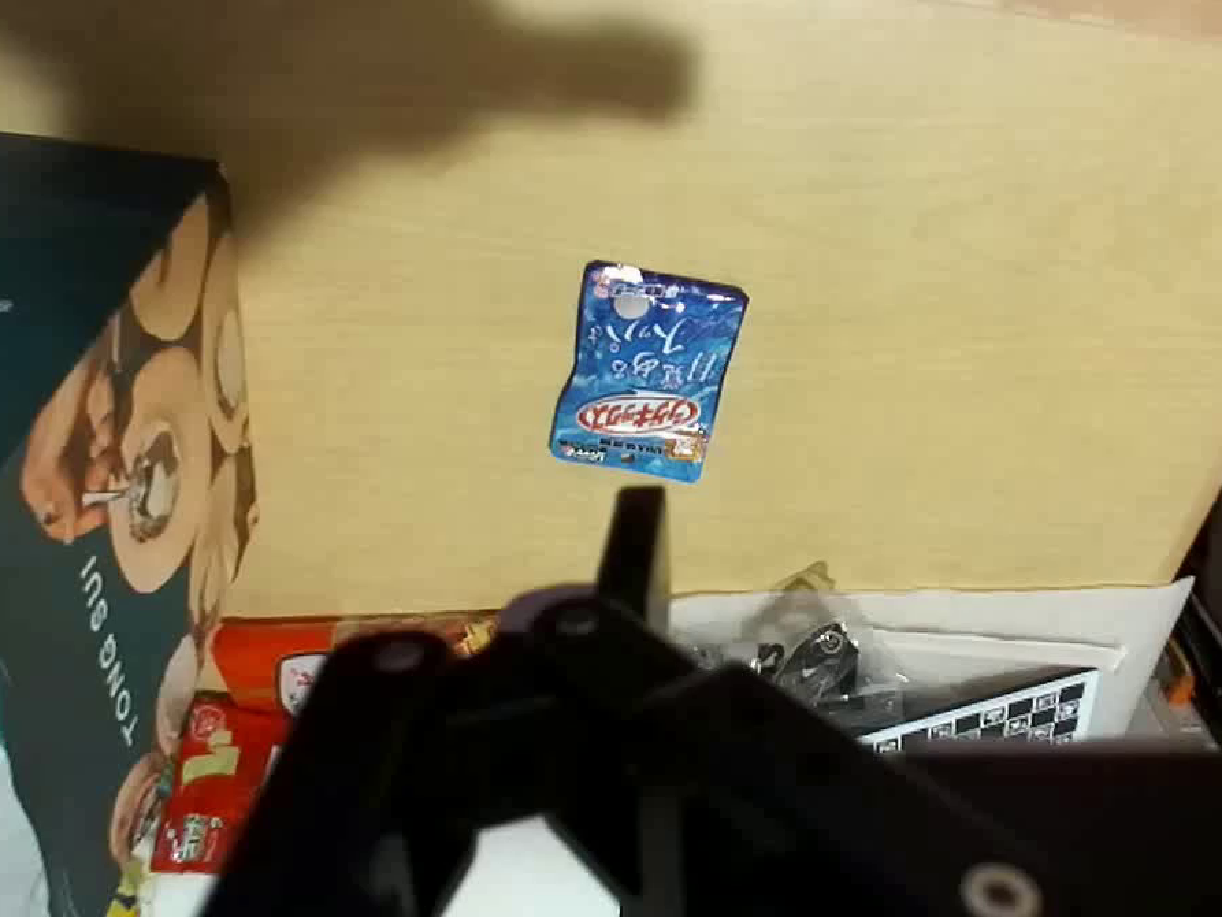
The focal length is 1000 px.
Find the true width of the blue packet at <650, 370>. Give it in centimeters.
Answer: 8.0 centimeters
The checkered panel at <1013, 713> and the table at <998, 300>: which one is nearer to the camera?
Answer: the table
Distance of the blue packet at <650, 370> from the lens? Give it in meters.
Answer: 0.526 meters
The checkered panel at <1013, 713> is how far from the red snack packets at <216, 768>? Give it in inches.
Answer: 20.6 inches
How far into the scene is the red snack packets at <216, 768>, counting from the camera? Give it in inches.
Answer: 23.6 inches
